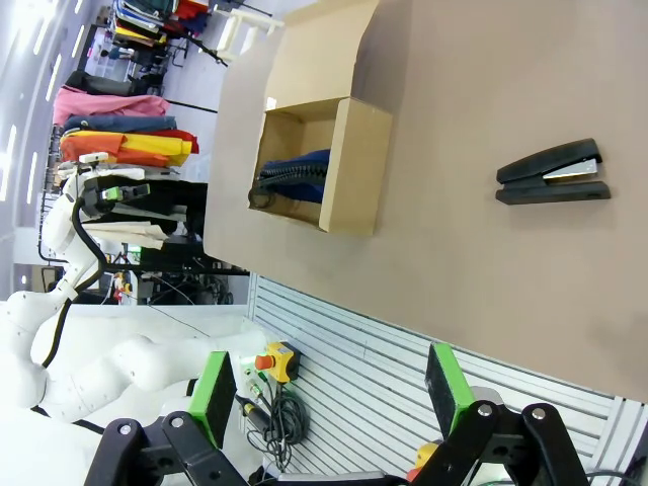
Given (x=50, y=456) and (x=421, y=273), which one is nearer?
(x=421, y=273)

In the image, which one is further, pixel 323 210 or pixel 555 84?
pixel 323 210

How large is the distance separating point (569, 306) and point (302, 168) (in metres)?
0.384

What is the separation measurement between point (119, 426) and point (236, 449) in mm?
2023

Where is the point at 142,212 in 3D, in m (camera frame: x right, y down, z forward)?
(-1.015, -0.210, 1.863)

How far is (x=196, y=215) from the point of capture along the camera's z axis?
2.146 metres

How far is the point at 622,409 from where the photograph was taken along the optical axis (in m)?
0.331

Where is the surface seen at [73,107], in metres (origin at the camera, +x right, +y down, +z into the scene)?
(-1.396, -0.788, 1.591)

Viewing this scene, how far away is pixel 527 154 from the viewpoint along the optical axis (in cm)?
34.4

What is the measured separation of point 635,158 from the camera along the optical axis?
0.815ft

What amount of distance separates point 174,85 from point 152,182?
4541 millimetres

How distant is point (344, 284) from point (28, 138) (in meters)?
6.784

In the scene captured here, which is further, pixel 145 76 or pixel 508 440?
pixel 145 76

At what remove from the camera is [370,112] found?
0.471 metres

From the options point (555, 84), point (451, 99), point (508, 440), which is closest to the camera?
point (508, 440)

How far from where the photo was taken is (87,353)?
152.6 centimetres

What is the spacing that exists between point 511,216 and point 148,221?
78.04 inches

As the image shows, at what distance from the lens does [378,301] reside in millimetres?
514

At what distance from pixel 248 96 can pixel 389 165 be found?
55.4cm

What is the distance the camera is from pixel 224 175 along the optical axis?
38.08 inches

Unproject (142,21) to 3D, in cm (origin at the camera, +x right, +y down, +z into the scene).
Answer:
(-218.0, -272.2, 339.7)

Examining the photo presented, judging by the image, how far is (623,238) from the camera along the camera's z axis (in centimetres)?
26.2

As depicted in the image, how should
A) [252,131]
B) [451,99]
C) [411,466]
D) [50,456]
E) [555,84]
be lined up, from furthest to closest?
[50,456] > [252,131] > [411,466] > [451,99] > [555,84]
